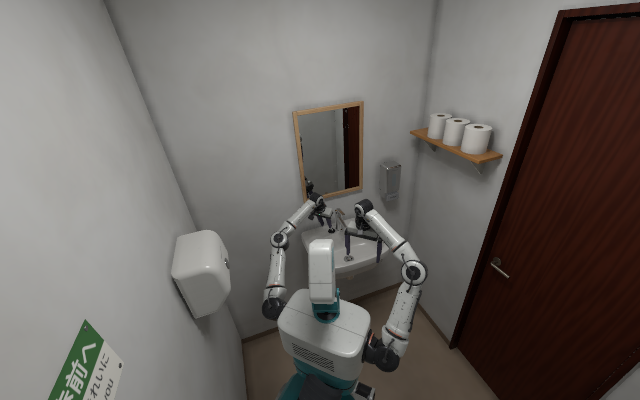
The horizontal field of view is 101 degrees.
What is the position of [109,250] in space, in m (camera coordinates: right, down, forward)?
(-0.474, 0.114, 0.597)

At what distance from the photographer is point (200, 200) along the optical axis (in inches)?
55.79

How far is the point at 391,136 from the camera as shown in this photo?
1.63m

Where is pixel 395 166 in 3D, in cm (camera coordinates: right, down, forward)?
(46.7, -20.7, 163.8)

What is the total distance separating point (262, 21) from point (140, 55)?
1.672 feet

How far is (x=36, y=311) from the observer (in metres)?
0.38

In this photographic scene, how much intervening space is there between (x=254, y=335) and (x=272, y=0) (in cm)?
216.3

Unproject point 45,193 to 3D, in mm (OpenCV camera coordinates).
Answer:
(-467, -11, 451)

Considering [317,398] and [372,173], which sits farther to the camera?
[372,173]

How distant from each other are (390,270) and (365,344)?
1426mm

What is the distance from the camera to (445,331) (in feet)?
6.42

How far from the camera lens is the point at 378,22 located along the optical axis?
1289mm

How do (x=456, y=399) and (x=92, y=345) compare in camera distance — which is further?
(x=456, y=399)

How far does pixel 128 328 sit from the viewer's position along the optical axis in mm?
595

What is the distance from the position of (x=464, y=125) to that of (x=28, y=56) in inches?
57.35

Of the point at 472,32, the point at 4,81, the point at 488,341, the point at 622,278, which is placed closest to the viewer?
the point at 4,81

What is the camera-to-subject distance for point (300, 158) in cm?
147.1

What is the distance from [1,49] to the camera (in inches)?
17.10

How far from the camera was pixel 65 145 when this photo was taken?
0.54 metres

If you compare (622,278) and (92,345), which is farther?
(622,278)

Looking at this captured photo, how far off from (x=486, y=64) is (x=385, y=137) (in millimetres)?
599

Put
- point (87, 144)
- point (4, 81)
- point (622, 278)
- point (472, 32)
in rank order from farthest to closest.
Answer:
point (472, 32), point (622, 278), point (87, 144), point (4, 81)

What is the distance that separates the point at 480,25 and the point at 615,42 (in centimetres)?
49.1
